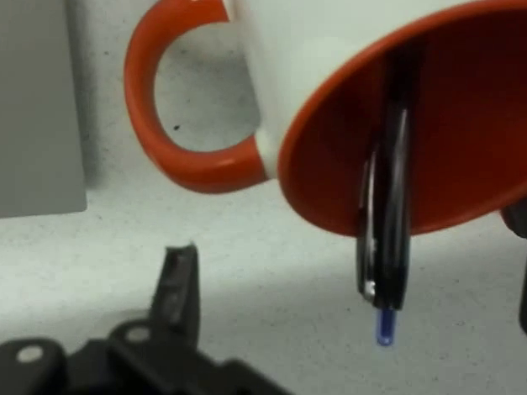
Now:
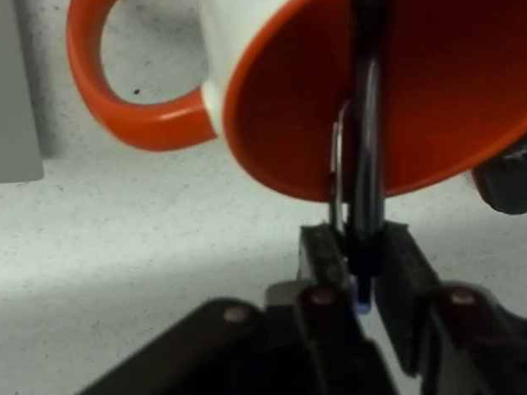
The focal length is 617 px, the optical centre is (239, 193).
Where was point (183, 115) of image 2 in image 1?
[238, 161]
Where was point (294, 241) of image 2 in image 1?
[320, 268]
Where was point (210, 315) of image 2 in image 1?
on the gripper
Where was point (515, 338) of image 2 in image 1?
on the gripper
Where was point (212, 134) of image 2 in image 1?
[263, 178]
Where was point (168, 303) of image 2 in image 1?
hidden
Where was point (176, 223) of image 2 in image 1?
[208, 249]
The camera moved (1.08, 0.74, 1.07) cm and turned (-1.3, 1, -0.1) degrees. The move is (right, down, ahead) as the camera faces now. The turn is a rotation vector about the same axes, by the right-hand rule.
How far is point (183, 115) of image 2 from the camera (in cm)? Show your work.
Same point in image 1: (238, 161)
Lens distortion: small
Without the rotation = (238, 161) rotated by (1.3, -1, 0.1) degrees = (227, 147)
Parallax in x = 227 - 183 = 44 px
Pixels from centre = 227 - 239 = -12 px
Depth = (focal length * move right - pixels from centre * move ahead) / parallax = (617 * 1.08 - (-12) * 1.07) / 44 = (666.36 - (-12.84)) / 44 = 679.2 / 44 = 15.4 cm
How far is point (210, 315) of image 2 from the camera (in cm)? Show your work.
Same point in image 1: it moves with the camera, so can't triangulate
Depth ≈ 12.0 cm
